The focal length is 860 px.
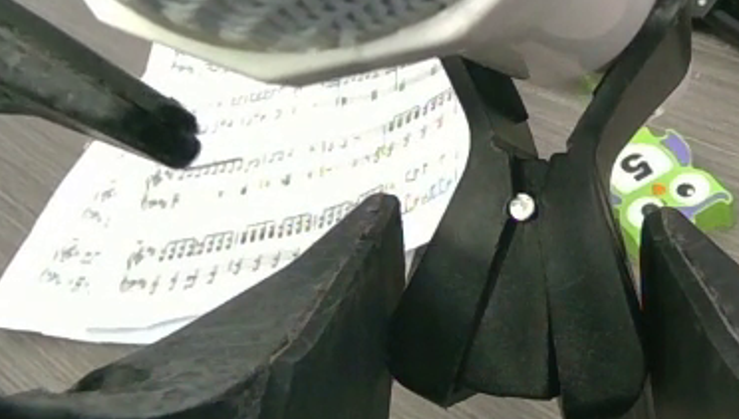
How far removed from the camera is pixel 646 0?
0.370ft

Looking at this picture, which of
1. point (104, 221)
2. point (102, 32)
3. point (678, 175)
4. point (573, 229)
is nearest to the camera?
point (573, 229)

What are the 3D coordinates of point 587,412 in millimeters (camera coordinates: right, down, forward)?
(30, 28, 119)

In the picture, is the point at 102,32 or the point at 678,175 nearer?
the point at 678,175

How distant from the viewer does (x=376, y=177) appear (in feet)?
1.454

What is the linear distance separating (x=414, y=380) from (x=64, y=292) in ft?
1.217

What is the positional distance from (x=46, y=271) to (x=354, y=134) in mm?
167

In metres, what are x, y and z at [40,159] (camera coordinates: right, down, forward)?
(-0.187, -0.031, 0.545)

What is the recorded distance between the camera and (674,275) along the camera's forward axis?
0.107m

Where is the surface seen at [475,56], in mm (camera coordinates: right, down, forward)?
(14, -20, 110)

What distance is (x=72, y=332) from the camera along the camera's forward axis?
44.5 centimetres

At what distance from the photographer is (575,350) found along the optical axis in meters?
0.118

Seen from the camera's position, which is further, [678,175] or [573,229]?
[678,175]

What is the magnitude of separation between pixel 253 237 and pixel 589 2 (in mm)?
362

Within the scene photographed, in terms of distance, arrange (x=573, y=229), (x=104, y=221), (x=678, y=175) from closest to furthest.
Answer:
(x=573, y=229) < (x=678, y=175) < (x=104, y=221)

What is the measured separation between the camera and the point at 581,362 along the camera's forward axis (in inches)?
4.64

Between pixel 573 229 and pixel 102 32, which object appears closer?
pixel 573 229

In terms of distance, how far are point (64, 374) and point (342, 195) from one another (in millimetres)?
148

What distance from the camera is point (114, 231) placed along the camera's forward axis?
1.580 ft

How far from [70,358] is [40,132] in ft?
0.592

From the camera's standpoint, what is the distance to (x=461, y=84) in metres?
0.126

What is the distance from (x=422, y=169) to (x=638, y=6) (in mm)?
313

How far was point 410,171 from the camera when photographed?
0.428m
